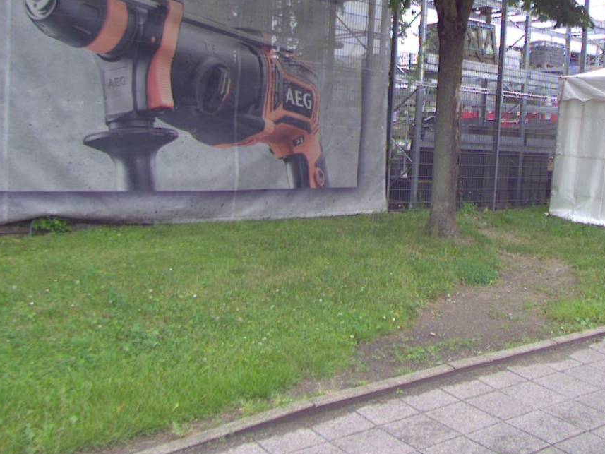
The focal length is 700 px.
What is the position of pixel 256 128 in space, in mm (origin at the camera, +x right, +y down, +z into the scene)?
(-589, -1233, 9133)

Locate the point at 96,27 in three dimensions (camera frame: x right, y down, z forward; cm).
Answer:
(-230, -216, 793)

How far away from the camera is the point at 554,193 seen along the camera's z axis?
1145 cm

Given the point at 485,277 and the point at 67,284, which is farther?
the point at 485,277

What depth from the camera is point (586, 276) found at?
22.0 ft

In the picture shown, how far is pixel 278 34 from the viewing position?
9194mm

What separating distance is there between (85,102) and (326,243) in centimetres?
310

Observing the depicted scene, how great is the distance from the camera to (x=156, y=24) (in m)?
8.26

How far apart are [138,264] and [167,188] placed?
241 cm

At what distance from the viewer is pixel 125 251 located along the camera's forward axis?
6.78 m

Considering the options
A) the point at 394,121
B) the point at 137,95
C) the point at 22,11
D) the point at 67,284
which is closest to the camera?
the point at 67,284

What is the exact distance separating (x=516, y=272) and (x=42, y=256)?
4517 mm

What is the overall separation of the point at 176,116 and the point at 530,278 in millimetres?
4511

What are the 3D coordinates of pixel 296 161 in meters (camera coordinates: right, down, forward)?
(-0.08, -0.87, 9.63)

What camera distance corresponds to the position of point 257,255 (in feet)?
22.3

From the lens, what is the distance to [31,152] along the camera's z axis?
25.1 feet

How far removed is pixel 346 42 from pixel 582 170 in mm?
4449

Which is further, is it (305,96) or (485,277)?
(305,96)

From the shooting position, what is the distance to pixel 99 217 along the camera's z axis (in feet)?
26.7

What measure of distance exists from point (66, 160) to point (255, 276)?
3016mm

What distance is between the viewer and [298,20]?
9340mm

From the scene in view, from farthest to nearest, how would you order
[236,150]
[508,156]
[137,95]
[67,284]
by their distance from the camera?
1. [508,156]
2. [236,150]
3. [137,95]
4. [67,284]

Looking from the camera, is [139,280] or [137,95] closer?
[139,280]
